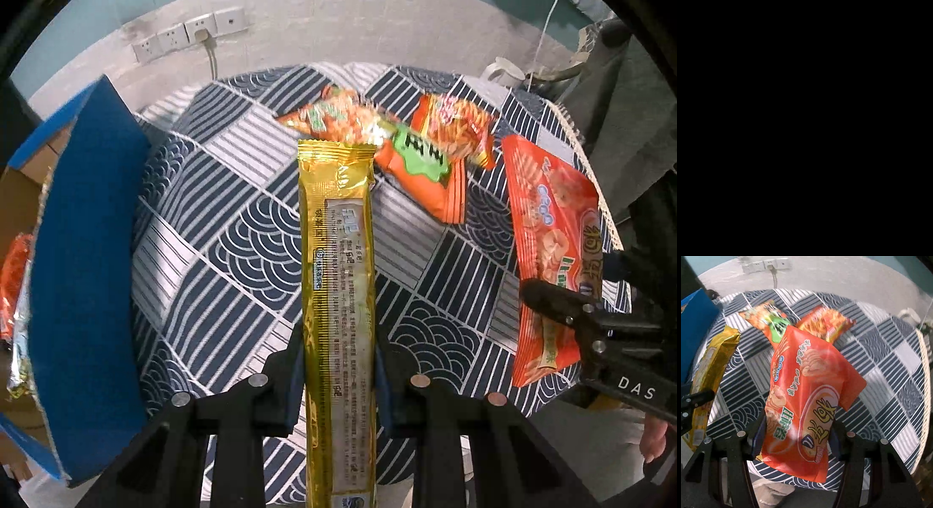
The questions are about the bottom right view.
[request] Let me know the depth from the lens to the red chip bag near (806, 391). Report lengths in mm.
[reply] 92 mm
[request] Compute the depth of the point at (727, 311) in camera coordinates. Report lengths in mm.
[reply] 237 mm
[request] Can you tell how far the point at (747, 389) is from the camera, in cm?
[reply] 20.0 cm
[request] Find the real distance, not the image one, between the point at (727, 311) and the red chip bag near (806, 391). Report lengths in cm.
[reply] 33.2 cm
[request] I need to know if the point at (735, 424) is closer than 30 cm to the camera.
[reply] yes
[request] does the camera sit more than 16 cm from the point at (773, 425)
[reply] no
